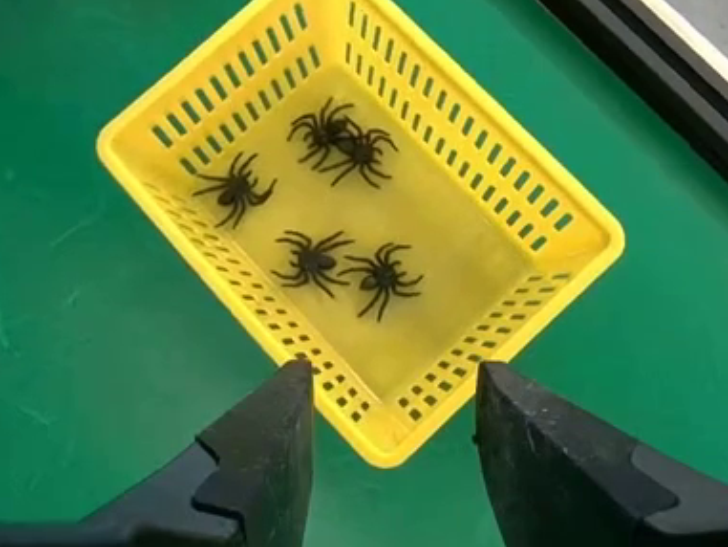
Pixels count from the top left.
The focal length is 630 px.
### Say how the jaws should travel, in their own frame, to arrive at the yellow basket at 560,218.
right: 64 mm, up: 1 mm and forward: 124 mm

